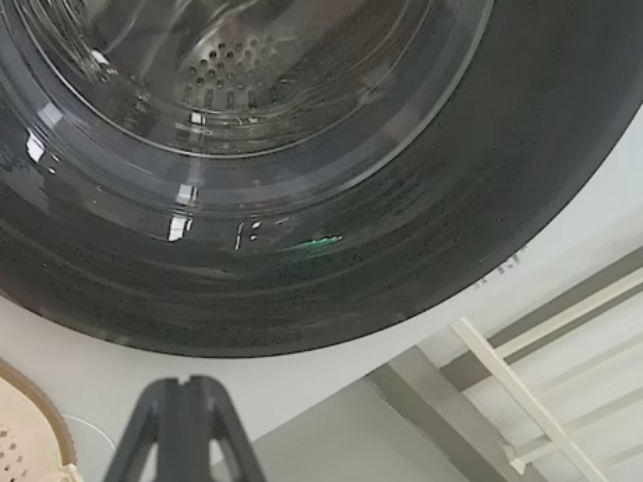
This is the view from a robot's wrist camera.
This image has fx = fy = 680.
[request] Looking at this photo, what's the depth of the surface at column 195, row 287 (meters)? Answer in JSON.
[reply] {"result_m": 0.459}
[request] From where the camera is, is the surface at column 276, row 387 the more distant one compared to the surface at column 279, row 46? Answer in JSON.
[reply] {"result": true}
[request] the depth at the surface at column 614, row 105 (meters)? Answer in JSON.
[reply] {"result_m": 0.409}
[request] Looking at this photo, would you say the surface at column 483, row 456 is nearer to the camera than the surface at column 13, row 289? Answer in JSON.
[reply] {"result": false}
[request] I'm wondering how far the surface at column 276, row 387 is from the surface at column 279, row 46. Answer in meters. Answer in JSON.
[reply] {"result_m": 0.264}
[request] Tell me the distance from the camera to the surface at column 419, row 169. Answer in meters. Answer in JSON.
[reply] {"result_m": 0.445}
